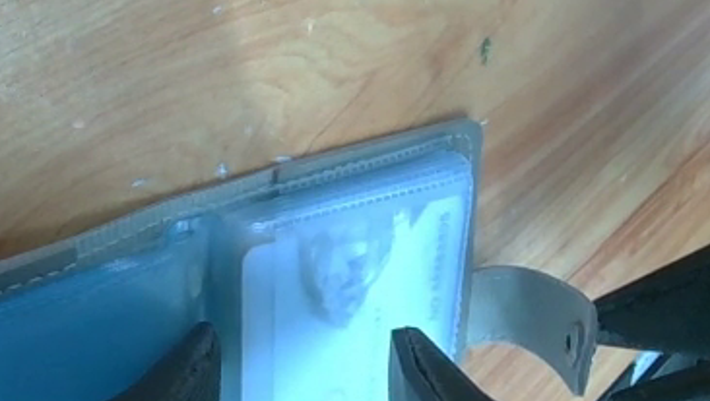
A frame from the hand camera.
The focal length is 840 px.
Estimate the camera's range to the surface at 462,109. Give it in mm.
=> 191 mm
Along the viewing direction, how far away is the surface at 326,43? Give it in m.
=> 0.156 m
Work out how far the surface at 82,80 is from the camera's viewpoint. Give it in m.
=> 0.124 m
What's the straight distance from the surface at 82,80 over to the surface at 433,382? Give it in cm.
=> 6.7 cm
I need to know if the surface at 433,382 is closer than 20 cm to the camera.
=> yes
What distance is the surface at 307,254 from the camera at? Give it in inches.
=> 5.9 in
